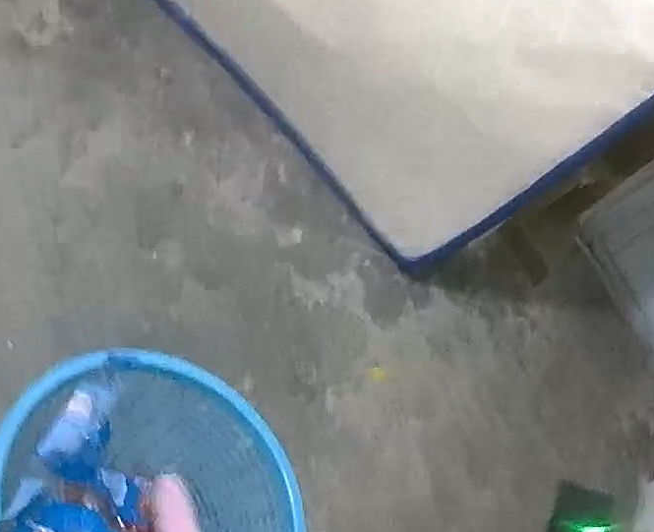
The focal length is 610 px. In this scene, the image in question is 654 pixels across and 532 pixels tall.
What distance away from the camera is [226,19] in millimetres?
1194

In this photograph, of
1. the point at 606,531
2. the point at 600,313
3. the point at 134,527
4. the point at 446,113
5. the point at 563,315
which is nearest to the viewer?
the point at 606,531

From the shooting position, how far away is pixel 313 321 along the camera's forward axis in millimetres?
896

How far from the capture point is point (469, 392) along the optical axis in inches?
42.80

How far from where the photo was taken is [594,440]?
1400 millimetres

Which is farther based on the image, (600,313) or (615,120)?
(600,313)

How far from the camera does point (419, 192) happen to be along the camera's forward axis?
3.655 feet

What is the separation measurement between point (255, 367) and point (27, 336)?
299 mm

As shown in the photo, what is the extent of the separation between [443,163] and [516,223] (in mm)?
815

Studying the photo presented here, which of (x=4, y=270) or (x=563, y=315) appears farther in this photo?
(x=563, y=315)

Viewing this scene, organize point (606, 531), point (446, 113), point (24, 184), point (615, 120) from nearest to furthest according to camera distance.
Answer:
1. point (606, 531)
2. point (24, 184)
3. point (615, 120)
4. point (446, 113)

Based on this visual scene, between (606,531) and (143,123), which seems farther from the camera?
(143,123)

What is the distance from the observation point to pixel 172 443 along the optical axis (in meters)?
0.454

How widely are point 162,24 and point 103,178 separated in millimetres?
548

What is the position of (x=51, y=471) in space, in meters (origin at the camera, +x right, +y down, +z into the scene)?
(-0.188, 0.137, 0.367)

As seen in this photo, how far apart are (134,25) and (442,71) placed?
0.584 m

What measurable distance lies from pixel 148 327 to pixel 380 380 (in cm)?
38.8

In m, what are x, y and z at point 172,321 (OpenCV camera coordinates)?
(-0.186, 0.065, 0.717)

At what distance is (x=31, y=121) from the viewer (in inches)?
30.17

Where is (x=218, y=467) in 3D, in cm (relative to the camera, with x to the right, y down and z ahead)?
(-8.4, 15.8, 45.1)

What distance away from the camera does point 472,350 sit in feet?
3.861

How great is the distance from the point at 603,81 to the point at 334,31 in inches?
19.18

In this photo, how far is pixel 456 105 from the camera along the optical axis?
1031mm
